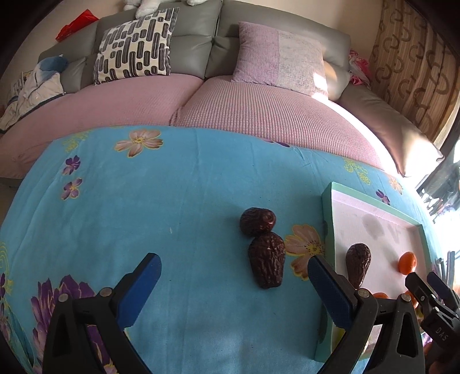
How wide do my fingers need to spread to hold the wrinkled dark fruit located at 266,252? Roughly is fine. Tell me briefly. Answer: 3 cm wide.
Give me the width of the small round brown fruit located at 256,221, please. Roughly is fine. Tell me briefly. Answer: 3 cm wide.
Estimate the distance from the camera to the small round brown fruit located at 256,221. Roughly is fine. Tell me briefly. Answer: That's 17 cm.
